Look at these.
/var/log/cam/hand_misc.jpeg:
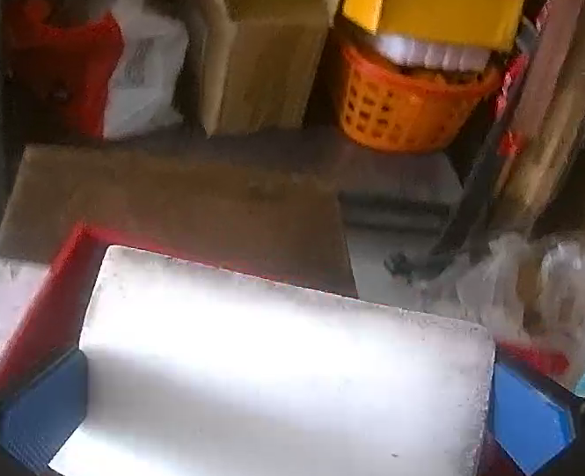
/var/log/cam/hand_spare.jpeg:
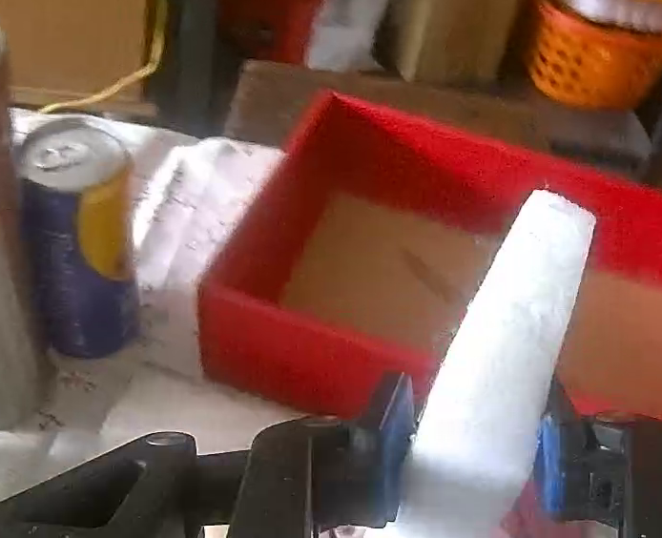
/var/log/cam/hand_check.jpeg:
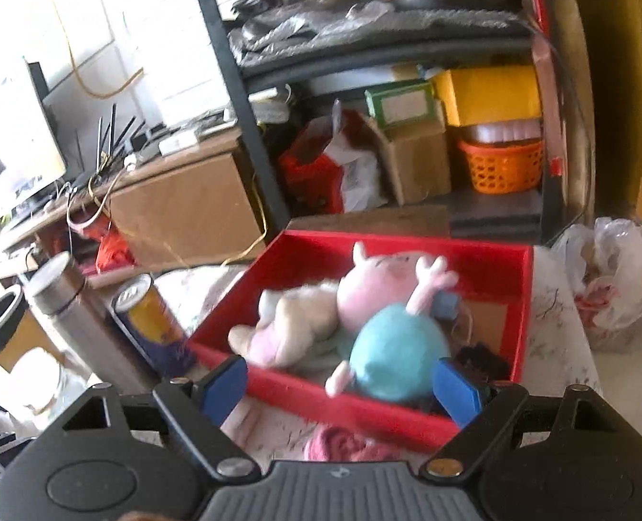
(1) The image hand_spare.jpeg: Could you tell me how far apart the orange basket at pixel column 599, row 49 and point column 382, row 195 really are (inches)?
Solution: approx. 19.7 in
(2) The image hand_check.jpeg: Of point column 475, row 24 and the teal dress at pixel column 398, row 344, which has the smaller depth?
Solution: the teal dress at pixel column 398, row 344
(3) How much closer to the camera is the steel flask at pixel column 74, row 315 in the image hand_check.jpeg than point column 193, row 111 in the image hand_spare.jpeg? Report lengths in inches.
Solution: 19.0 in
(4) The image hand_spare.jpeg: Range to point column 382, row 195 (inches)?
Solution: approx. 18.6 in
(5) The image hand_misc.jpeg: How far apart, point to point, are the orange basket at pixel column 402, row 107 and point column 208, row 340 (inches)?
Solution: approx. 27.2 in
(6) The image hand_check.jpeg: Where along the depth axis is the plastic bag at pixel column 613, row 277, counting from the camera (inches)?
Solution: approx. 17.3 in
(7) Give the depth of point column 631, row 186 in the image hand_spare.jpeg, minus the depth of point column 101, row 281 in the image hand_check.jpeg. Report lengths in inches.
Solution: -21.2 in
